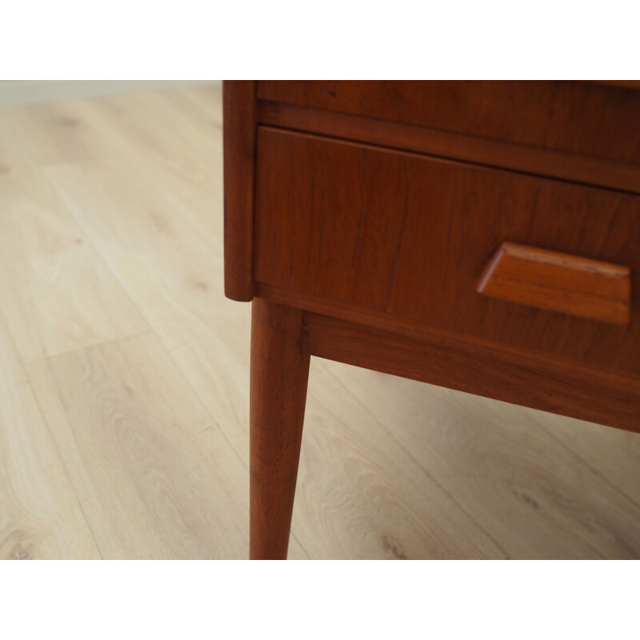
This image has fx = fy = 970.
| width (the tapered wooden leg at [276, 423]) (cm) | 4 |
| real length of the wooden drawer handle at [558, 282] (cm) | 10 |
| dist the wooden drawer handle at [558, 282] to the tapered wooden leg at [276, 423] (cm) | 29 |
